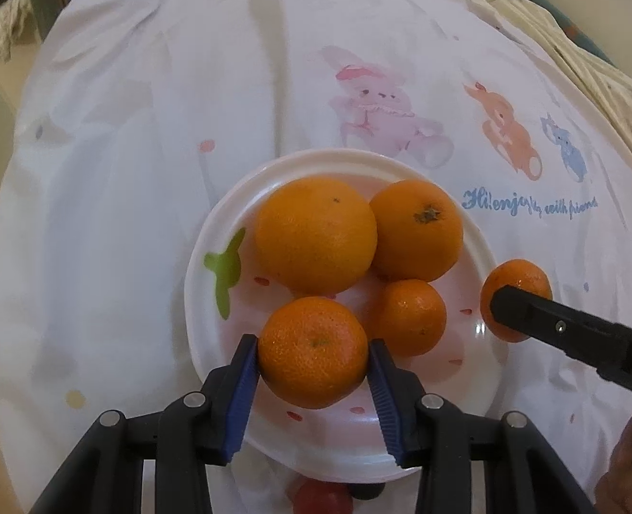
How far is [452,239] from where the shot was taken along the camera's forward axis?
0.153 m

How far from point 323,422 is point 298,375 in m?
0.064

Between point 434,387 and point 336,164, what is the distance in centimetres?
15.6

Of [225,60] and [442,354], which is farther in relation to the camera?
[225,60]

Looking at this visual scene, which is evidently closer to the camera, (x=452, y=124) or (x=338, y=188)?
(x=338, y=188)

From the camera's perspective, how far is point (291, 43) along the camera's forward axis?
22.1 centimetres

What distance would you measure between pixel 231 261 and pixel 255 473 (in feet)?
0.380

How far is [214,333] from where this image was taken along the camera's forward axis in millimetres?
132

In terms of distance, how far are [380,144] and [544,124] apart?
323 millimetres

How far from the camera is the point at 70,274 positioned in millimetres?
119

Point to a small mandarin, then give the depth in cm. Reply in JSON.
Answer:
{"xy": [411, 317], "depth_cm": 14.1}

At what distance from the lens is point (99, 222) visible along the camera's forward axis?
0.134 m

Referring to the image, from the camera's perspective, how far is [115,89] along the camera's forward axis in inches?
6.24

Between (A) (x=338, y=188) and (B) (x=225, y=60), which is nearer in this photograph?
(A) (x=338, y=188)

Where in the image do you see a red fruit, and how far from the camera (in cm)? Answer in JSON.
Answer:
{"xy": [323, 509], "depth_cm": 10.8}

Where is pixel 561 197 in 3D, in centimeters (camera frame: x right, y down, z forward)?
(29.6, -7.6, 25.9)

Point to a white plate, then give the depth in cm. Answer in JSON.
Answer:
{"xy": [210, 230], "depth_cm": 14.7}

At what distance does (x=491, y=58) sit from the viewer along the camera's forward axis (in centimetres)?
34.1

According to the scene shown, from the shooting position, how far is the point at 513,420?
60 mm

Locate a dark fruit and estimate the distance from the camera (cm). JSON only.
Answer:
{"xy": [367, 489], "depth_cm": 12.3}

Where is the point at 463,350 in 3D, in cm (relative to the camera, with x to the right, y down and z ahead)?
(9.8, 6.1, 17.1)
